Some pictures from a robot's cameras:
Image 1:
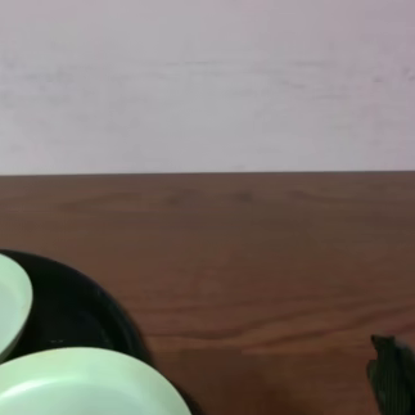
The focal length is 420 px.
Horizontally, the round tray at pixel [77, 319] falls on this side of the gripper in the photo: left
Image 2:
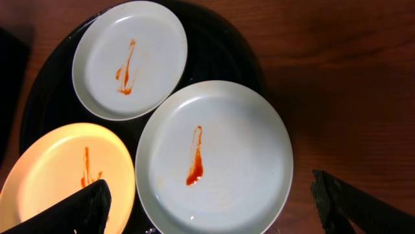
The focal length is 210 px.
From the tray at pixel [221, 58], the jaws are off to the left as seen in the photo.
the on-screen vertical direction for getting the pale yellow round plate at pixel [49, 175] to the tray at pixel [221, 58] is up
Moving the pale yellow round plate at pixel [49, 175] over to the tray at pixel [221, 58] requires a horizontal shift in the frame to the right.
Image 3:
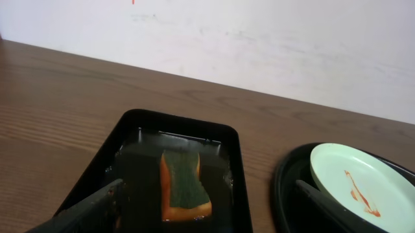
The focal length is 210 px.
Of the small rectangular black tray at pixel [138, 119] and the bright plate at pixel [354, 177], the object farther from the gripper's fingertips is the bright plate.
